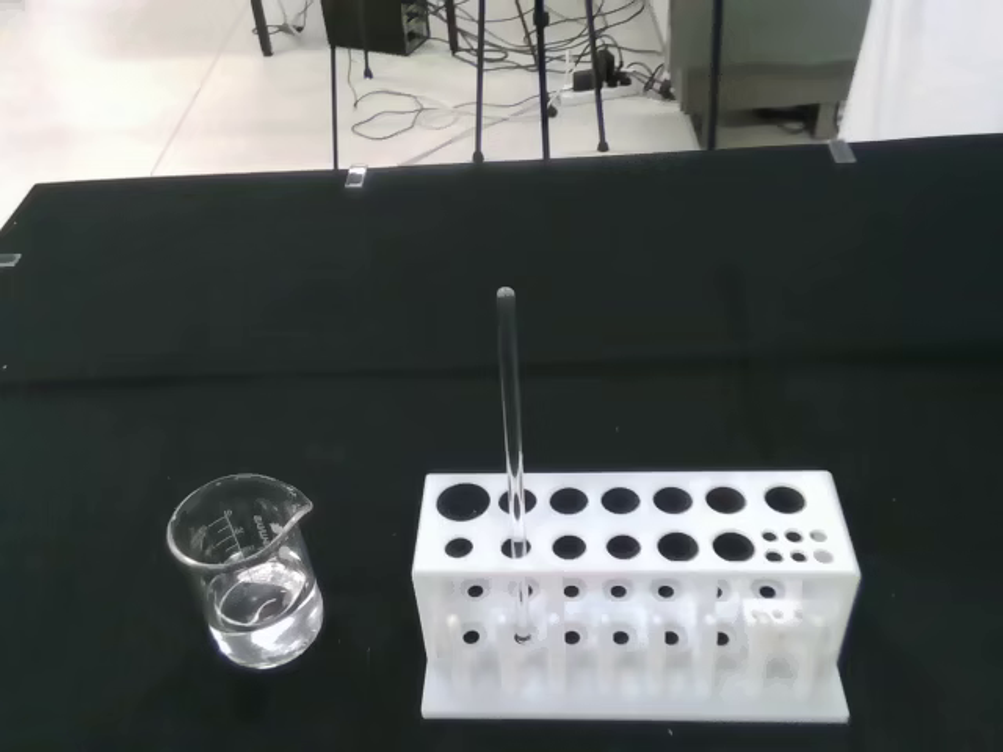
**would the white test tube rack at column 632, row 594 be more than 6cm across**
yes

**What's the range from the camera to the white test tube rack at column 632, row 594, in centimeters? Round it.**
I'd say 50cm.

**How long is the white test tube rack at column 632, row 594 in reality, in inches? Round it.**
That's around 9in.

